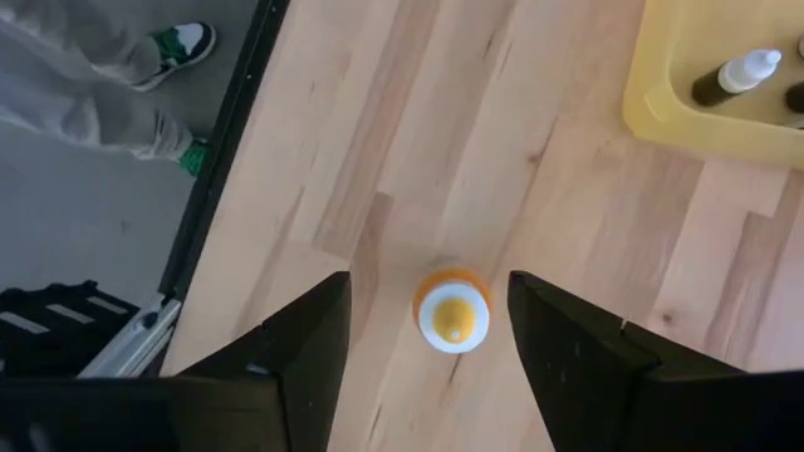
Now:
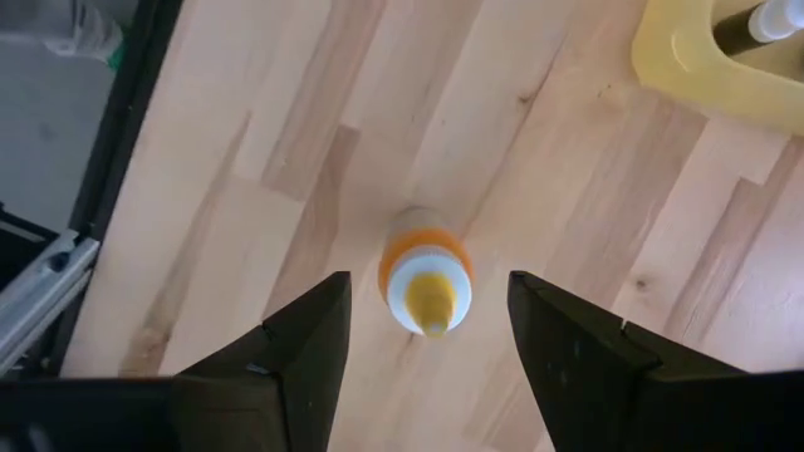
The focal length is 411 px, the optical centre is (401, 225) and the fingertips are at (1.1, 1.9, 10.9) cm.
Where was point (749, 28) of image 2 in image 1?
[719, 83]
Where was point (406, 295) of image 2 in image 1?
[434, 322]
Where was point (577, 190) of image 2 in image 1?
[590, 233]
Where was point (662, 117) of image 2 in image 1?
[660, 164]
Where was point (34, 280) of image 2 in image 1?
[130, 336]
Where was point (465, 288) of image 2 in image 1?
[484, 315]
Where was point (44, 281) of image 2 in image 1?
[138, 337]
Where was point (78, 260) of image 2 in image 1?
[164, 319]
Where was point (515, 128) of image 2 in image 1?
[527, 184]
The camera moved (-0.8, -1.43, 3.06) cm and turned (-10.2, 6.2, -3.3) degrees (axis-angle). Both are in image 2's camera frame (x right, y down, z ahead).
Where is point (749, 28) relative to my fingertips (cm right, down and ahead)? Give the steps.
Same point in image 1: (719, 83)
Lens distortion: small
With the camera's turn undone = (719, 83) rotated by (10.2, -6.2, 3.3) degrees = (683, 28)
Parallax in x = 683 - 749 = -66 px
Pixels from centre = 683 - 401 = 282 px
Depth = (focal length × move right - pixels from centre × move ahead) / parallax = (411 × (-0.8) - 282 × 3.06) / (-66) = (-328.8 - 862.92) / (-66) = -1191.72 / (-66) = 18.1 cm
Right of the camera ≈ 15.6 cm
Down from the camera ≈ -8.8 cm
Offset = (right, down, depth) - fingertips = (15.6, -8.8, 18.1) - (1.1, 1.9, 10.9) = (14.5, -10.7, 7.2) cm
Between the fingers? no
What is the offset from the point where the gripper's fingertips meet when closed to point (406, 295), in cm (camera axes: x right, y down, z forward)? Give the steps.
Same point in image 1: (434, 322)
Lens distortion: small
With the camera's turn undone = (434, 322) rotated by (10.2, -6.2, 3.3) degrees = (386, 247)
Parallax in y = 247 - 295 = -48 px
Pixels from centre = 247 - 225 = 22 px
Depth = (focal length × move down - pixels from centre × move ahead) / parallax = (411 × (-1.43) - 22 × 3.06) / (-48) = (-587.73 - 67.32) / (-48) = -655.05 / (-48) = 13.6 cm
Right of the camera = (x - centre x) × depth / focal length = (406 - 401) × 13.6 / 411 = 0.2 cm
Down from the camera = (y - centre y) × depth / focal length = (295 - 225) × 13.6 / 411 = 2.3 cm
Offset = (right, down, depth) - fingertips = (0.2, 2.3, 13.6) - (1.1, 1.9, 10.9) = (-0.9, 0.4, 2.7) cm
Between the fingers? no
